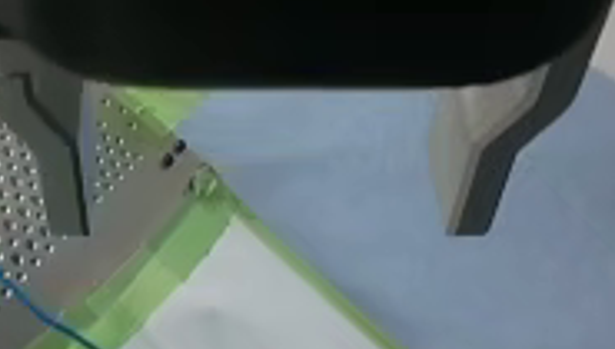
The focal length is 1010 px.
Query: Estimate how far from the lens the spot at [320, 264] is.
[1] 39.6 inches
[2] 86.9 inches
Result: 1
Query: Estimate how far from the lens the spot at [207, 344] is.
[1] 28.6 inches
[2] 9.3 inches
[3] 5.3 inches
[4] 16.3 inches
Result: 1
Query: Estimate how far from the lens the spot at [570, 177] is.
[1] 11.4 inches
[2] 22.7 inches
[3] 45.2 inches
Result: 3
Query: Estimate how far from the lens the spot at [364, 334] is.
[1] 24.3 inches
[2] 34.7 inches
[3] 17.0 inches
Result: 2
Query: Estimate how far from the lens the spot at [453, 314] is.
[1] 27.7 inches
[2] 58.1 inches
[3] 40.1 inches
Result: 3
